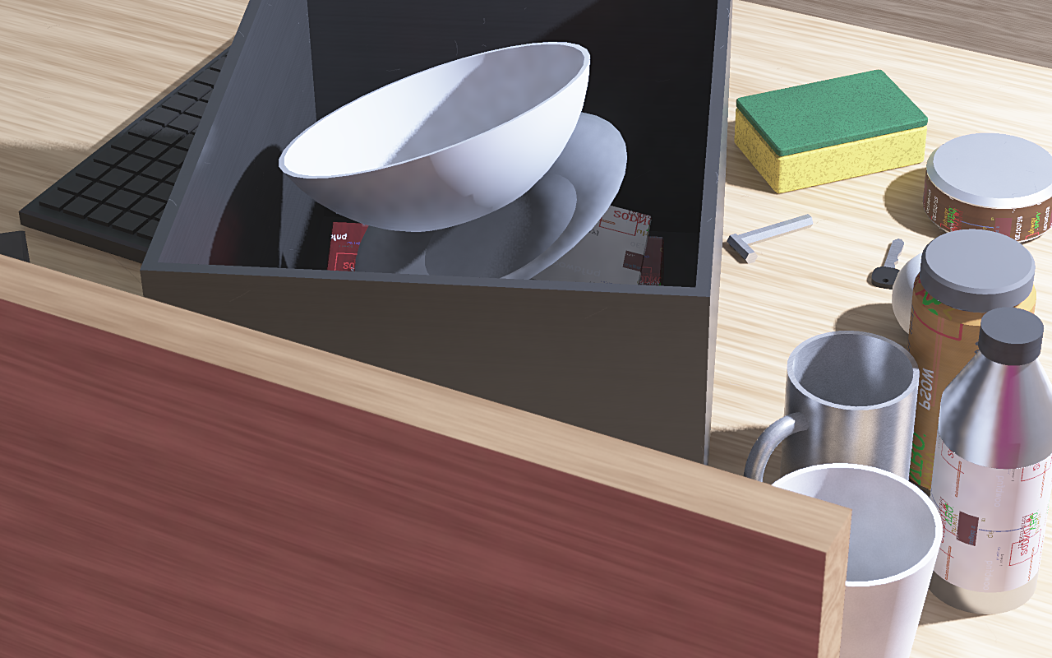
camera range to the can at <989, 186> = 1.5 m.
viewer distance to the bowl at <440, 123> = 1.3 m.
the bottle at <994, 469> distance from the key at <888, 271> = 0.3 m.
the bottle at <994, 469> camera depth = 1.2 m.
depth to the key at <888, 271> = 1.5 m.
the surface at <634, 419> range from camera = 1.1 m.
